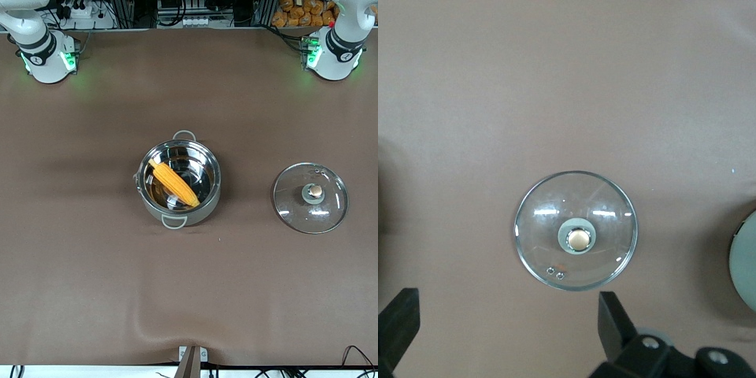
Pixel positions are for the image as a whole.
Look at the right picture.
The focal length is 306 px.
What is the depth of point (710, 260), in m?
0.598
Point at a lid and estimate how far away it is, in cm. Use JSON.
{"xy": [575, 230], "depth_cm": 54.4}
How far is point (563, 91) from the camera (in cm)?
58.0
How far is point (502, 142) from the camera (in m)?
0.594
